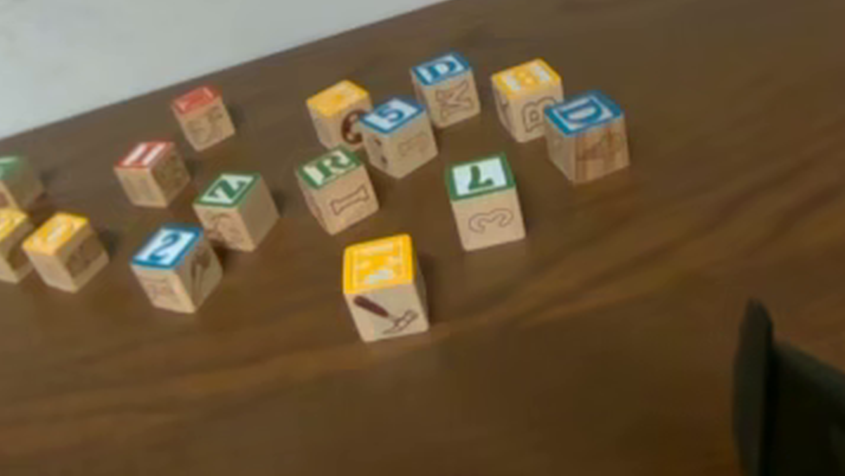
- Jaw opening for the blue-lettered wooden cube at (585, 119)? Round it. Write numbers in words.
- Four centimetres
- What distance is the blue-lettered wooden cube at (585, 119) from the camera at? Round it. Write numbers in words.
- Thirty-seven centimetres
